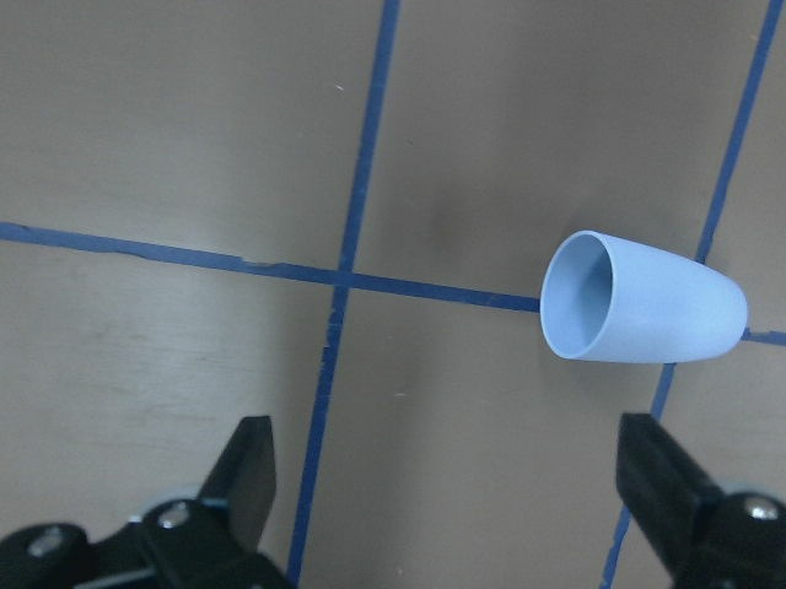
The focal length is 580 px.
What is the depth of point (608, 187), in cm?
37.6
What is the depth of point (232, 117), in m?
0.336
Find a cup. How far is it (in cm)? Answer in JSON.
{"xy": [620, 300], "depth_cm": 31.1}
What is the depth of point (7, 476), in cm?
36.4
